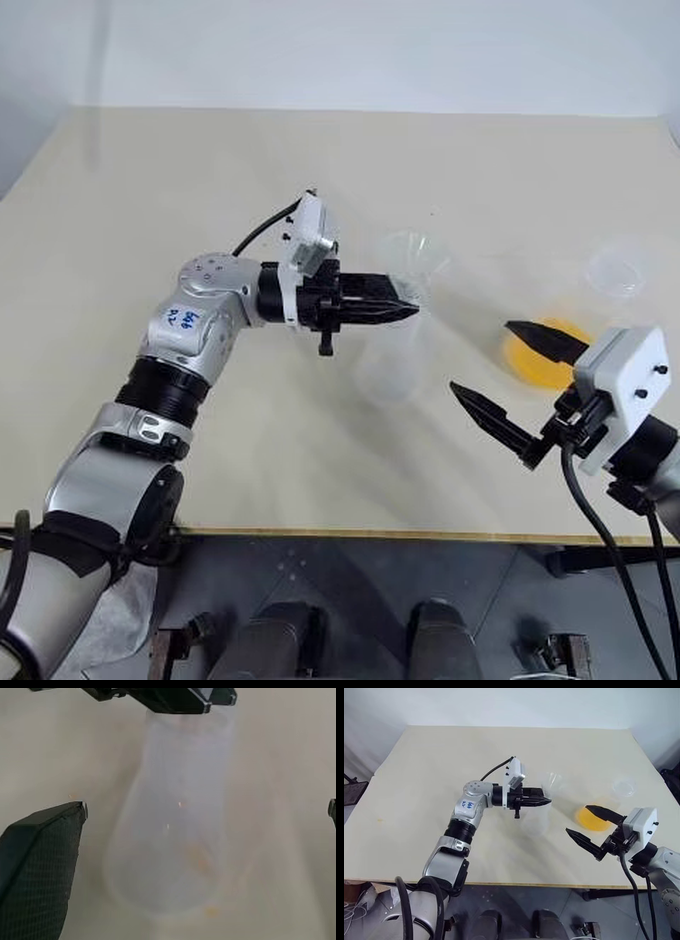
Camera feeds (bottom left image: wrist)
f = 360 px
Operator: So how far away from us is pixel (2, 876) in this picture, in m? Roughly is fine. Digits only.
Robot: 0.06
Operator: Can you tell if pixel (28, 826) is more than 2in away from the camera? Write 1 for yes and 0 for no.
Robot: 1
